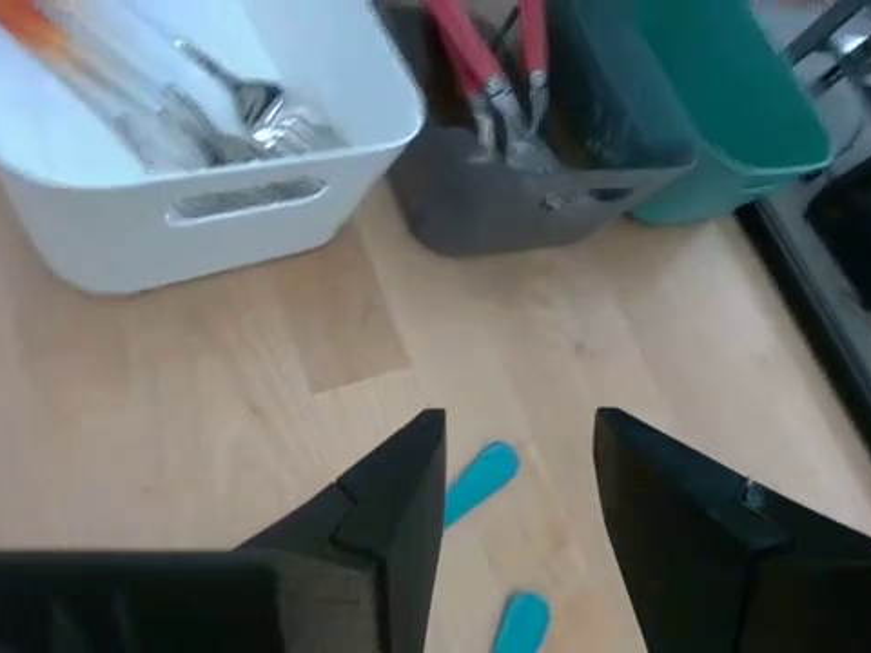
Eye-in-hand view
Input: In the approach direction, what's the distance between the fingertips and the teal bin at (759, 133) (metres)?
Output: 0.34 m more.
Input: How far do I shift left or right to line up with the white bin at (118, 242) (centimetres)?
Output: That's 12 cm to the left.
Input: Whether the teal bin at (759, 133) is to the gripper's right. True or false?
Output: true
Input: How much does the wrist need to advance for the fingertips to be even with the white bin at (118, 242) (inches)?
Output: 4 in in the pointing direction.
